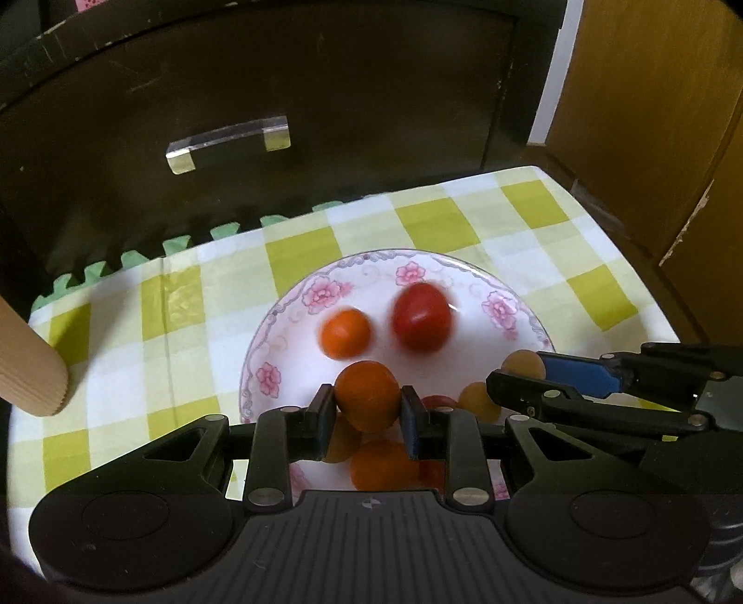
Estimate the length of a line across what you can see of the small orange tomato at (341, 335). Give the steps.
Physical size: about 3.3 cm
Endpoints: (318, 343), (371, 325)
Apparent size = sqrt((371 - 318)^2 + (343 - 325)^2) = 56 px
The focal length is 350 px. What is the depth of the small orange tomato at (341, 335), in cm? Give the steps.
Distance = focal length * physical size / apparent size = 350 * 3.3 / 56 = 20.6 cm
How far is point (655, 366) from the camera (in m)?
0.116
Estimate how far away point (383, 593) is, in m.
0.038
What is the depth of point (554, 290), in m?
0.252
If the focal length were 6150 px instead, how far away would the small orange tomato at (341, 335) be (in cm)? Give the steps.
Distance = focal length * physical size / apparent size = 6150 * 3.3 / 56 = 362.4 cm
